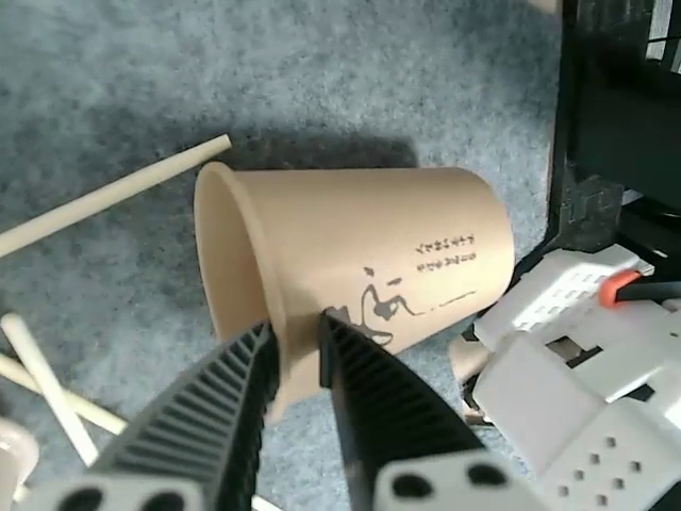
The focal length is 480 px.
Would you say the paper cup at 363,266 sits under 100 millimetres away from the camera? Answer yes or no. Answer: no
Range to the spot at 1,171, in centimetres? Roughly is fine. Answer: 16 centimetres
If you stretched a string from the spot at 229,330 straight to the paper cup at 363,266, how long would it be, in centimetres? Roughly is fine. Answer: 7 centimetres
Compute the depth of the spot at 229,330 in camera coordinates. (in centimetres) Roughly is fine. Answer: 19 centimetres
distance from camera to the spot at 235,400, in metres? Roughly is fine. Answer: 0.10 metres
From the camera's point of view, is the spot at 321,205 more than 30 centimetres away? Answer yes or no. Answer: no
